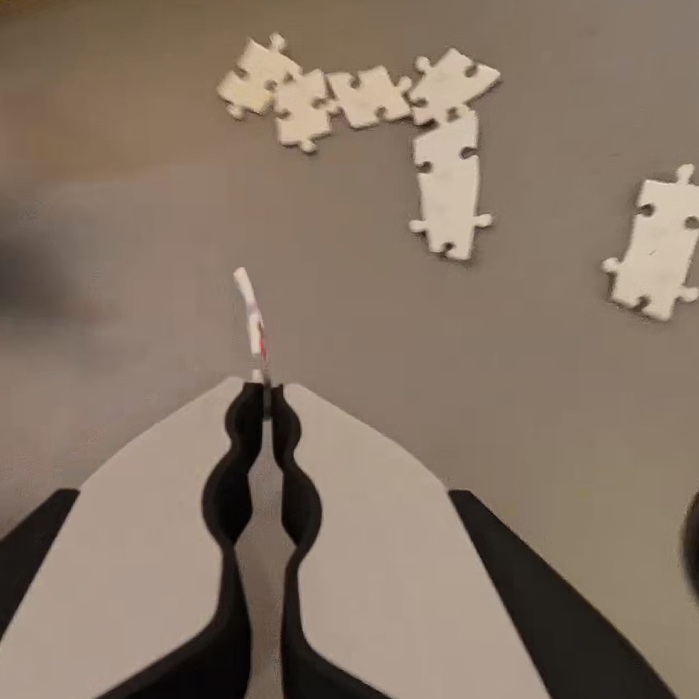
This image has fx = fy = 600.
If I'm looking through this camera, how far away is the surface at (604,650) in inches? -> 2.8in.
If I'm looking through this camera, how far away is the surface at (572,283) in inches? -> 11.3in.
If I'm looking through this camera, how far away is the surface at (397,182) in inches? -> 11.9in.
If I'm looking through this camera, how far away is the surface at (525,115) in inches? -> 11.9in.
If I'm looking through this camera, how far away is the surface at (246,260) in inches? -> 11.7in.
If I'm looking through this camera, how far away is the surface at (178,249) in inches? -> 11.9in.
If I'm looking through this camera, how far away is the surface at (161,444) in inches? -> 3.9in.
